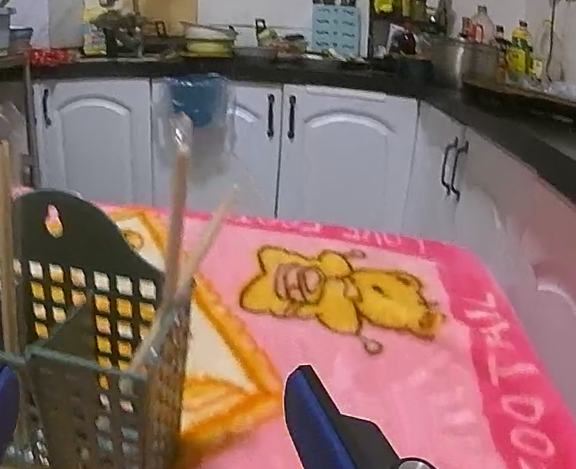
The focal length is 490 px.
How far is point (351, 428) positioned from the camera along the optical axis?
9.7cm

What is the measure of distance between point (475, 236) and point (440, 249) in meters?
0.239

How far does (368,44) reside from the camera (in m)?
1.799

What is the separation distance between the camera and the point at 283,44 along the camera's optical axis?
1.637 m

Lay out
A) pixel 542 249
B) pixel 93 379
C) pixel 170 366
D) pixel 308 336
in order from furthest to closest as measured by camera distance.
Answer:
pixel 542 249, pixel 308 336, pixel 170 366, pixel 93 379

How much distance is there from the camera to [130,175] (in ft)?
5.043

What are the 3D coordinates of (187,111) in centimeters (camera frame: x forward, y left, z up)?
(134.8, 27.8, 35.5)

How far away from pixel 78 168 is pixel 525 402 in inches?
60.19

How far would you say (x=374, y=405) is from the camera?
0.353m

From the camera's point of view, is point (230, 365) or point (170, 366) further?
point (230, 365)

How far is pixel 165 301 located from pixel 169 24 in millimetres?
1858

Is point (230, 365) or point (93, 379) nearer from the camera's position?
point (93, 379)

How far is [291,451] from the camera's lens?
0.301 metres

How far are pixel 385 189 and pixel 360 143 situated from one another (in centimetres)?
16.0

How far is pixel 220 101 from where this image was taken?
4.456ft

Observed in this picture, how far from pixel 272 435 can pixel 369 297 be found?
0.695 ft

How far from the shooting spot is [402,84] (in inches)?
53.84

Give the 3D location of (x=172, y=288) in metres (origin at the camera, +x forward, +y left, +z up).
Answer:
(0.227, 0.055, -0.026)

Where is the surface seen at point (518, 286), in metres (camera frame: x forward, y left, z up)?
(0.631, -0.332, -0.066)

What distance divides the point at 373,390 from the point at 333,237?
304mm

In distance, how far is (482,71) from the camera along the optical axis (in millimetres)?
1321

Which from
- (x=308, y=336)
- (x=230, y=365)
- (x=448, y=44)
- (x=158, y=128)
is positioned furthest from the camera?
(x=158, y=128)

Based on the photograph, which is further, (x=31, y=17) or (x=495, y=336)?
(x=31, y=17)
